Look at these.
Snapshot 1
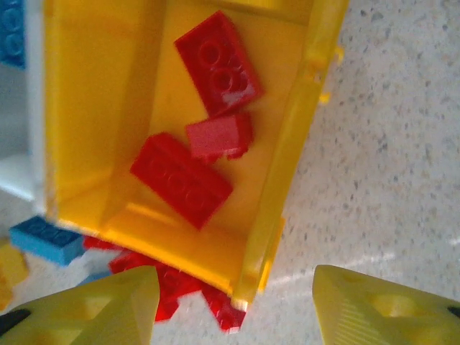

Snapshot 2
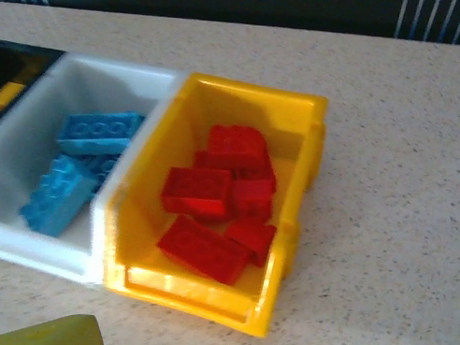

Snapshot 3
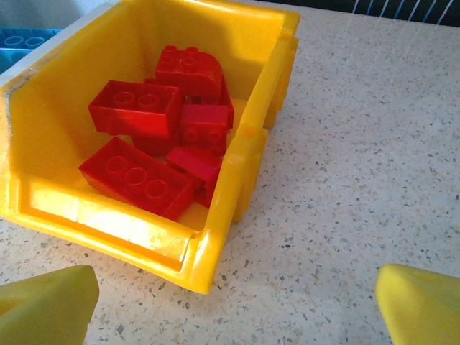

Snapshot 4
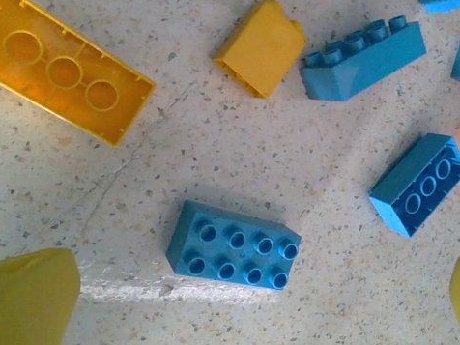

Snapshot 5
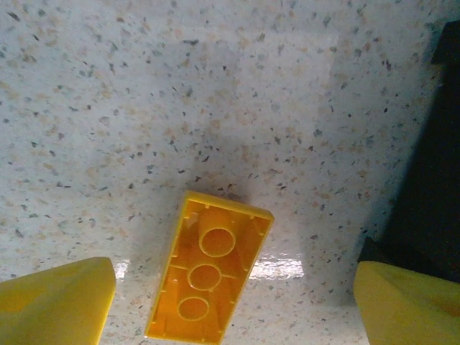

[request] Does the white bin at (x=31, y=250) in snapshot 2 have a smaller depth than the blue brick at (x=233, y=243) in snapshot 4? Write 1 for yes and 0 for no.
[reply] 0
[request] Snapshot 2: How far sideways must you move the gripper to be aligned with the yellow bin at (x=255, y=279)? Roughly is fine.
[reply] 2 cm to the left.
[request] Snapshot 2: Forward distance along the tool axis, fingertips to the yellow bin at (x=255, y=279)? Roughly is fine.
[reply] 16 cm.
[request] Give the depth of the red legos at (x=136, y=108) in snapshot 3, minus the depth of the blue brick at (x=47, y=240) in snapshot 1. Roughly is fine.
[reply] -7 cm.
